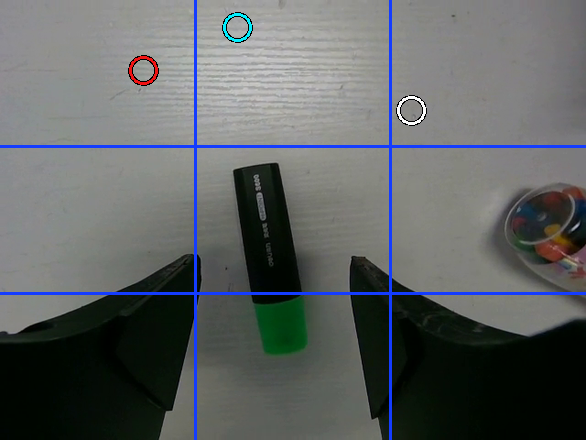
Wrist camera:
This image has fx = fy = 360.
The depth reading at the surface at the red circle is 17.8 cm.
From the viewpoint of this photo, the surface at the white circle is 19.4 cm away.
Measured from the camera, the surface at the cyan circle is 17.8 cm away.
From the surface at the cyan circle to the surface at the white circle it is 10.1 cm.
